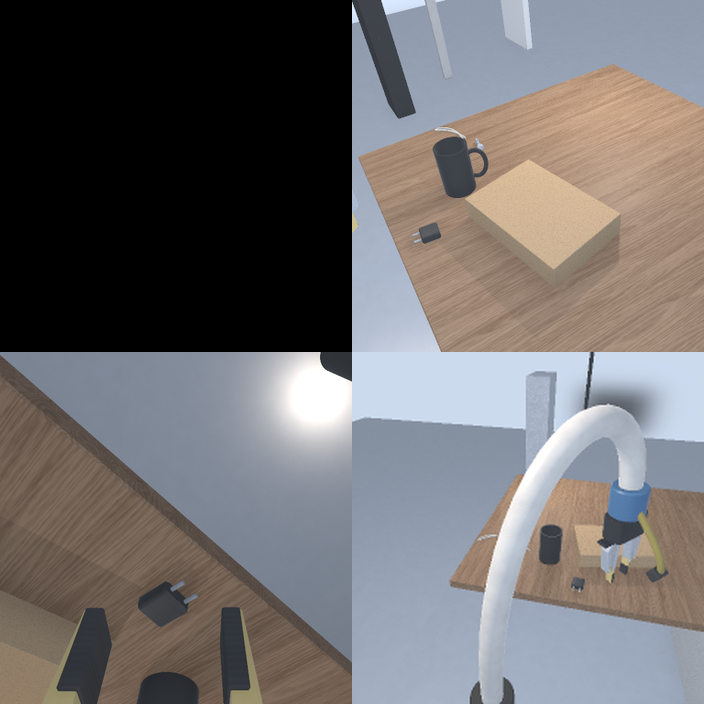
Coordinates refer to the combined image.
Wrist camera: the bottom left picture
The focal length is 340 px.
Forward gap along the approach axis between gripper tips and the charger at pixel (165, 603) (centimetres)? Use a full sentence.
Only counting the approach direction, the charger at pixel (165, 603) is forward of the fingertip plane by 14.8 cm.
